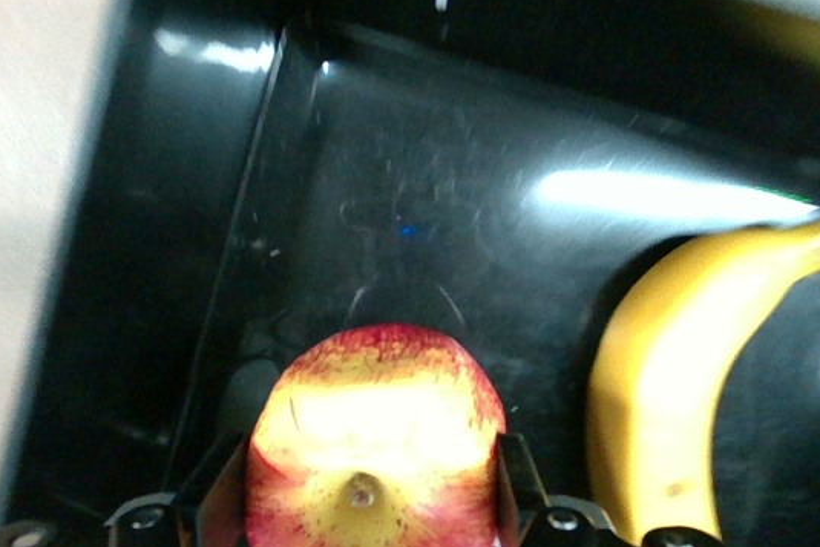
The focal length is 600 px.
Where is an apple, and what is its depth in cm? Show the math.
Pixel: (370, 460)
Opposite edges: (247, 471), (495, 471)
Apparent span = 495 - 247 = 248 px
Physical span ≈ 5.9 cm
Depth = focal length * physical span / apparent span = 600 * 5.9 / 248 = 14.3 cm
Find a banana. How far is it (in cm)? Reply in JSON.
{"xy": [676, 333], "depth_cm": 19.7}
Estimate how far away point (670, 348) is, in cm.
19.7
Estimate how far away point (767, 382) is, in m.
0.235
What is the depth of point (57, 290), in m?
0.136
